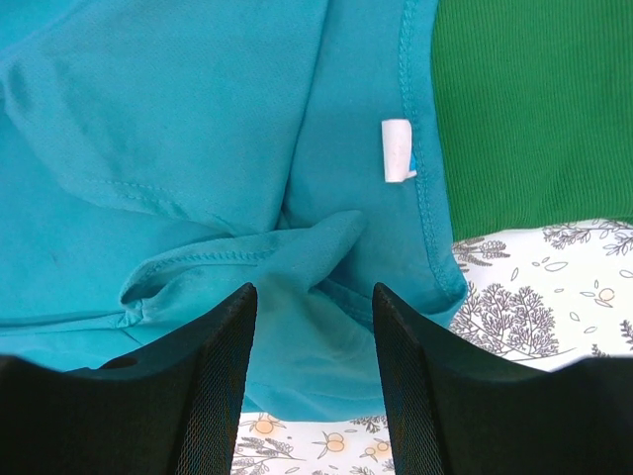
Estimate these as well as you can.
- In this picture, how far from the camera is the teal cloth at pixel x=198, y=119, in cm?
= 17.6
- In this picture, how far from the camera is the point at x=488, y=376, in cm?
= 6.3
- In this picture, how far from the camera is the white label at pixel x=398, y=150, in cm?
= 16.5
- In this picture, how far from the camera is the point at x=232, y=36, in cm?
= 16.4
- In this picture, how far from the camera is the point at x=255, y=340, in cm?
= 17.5
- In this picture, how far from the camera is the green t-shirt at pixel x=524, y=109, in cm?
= 16.8
